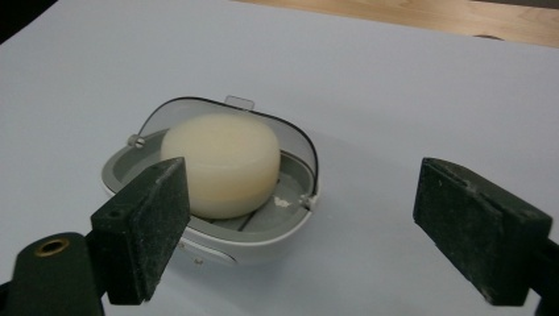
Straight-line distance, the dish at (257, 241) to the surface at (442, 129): 6.4 in.
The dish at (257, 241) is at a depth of 5.8 in.
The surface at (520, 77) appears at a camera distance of 9.0 in.
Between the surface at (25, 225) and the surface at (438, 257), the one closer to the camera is the surface at (438, 257).
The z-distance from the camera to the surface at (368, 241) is 7.1 in.
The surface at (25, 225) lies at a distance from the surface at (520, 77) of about 16.3 in.
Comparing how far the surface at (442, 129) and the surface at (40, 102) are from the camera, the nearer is the surface at (442, 129).
